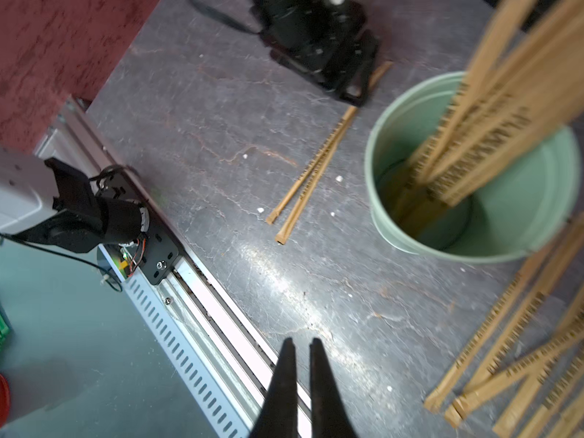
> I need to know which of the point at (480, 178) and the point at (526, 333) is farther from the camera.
The point at (526, 333).
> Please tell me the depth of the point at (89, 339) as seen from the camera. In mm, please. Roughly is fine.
428mm.
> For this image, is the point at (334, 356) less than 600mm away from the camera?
Yes.
